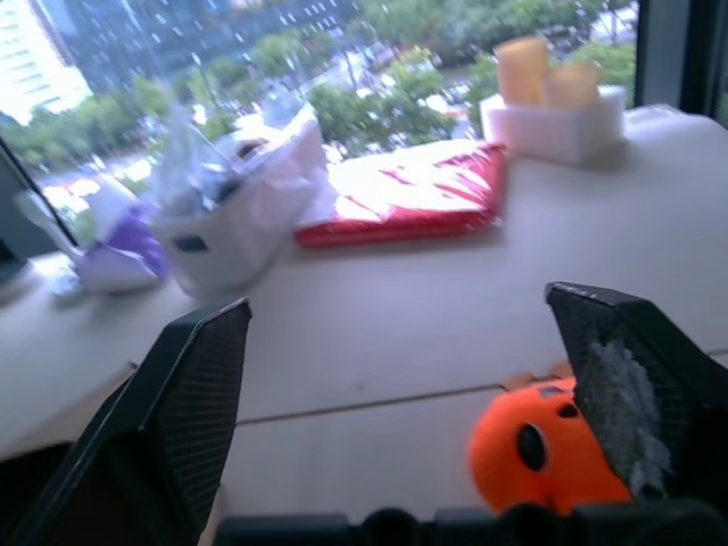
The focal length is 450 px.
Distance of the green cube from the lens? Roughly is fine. I can't find the green cube in this picture.
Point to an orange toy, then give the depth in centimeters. [547, 449], 18 cm
